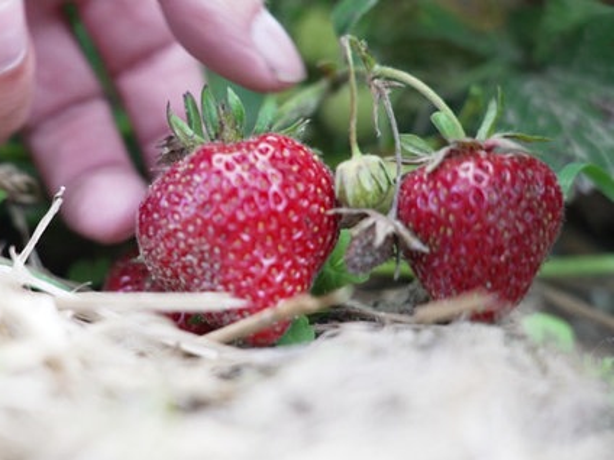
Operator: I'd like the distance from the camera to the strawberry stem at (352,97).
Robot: about 27.1 centimetres
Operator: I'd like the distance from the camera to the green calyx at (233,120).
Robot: about 27.5 centimetres
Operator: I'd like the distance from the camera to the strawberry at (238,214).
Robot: about 25.7 centimetres
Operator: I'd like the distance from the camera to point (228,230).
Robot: about 25.7 centimetres
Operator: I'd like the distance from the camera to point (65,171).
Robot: about 33.9 centimetres
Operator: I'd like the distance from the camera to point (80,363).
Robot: about 22.0 centimetres
